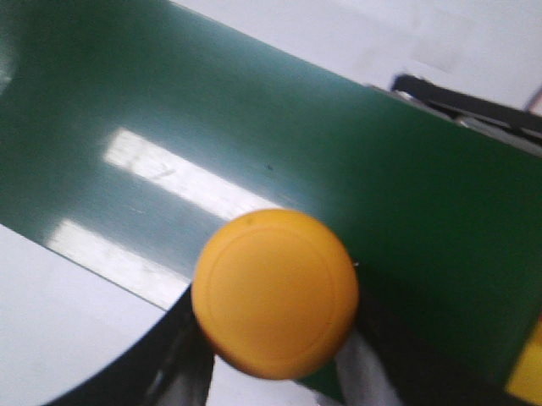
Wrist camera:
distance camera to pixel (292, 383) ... 270 mm
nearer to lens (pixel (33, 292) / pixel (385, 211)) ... pixel (385, 211)
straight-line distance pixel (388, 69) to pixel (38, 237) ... 239 mm
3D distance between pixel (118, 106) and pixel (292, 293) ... 174 mm
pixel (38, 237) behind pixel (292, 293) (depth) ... 131 mm
